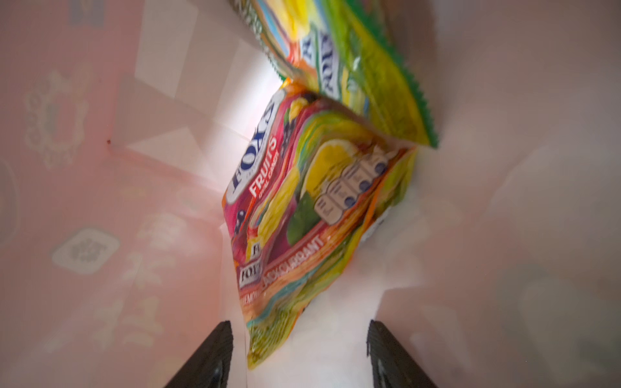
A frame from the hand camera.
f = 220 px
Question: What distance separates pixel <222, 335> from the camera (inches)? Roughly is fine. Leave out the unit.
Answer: 3

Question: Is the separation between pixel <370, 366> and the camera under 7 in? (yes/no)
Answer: Yes

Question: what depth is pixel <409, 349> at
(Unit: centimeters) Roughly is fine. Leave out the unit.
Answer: 12

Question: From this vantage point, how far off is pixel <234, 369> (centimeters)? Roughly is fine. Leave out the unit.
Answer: 19

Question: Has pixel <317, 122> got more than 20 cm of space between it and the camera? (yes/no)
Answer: No

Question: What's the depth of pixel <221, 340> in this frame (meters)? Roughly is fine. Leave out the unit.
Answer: 0.08

